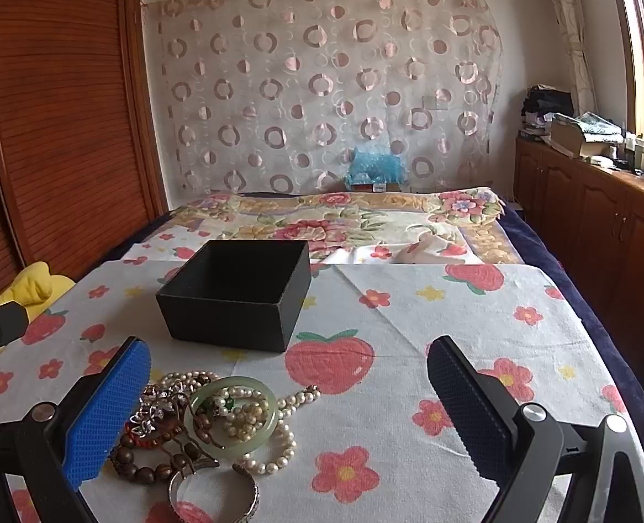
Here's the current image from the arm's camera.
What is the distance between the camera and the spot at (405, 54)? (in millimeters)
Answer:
1770 mm
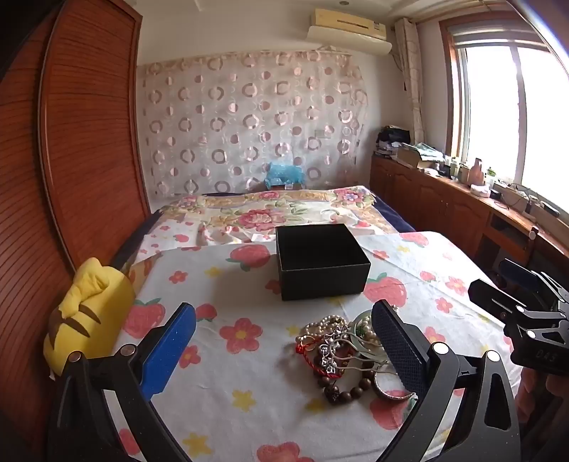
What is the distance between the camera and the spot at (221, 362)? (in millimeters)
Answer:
221 mm
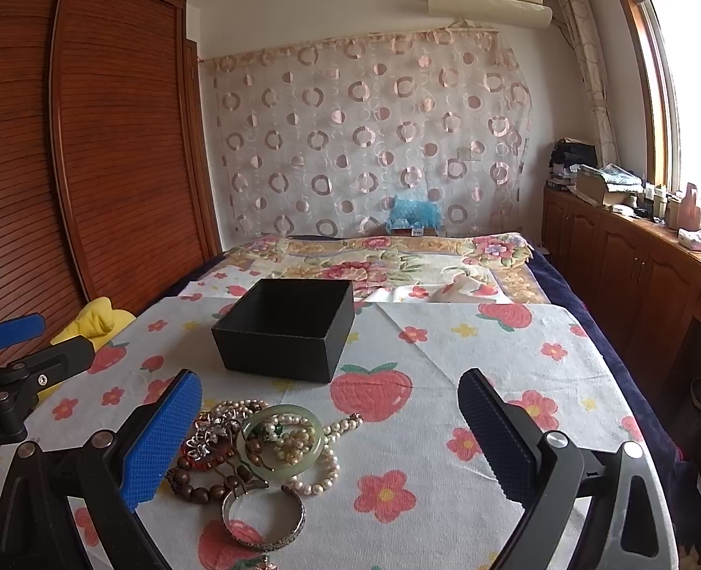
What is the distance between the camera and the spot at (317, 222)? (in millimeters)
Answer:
2268 mm
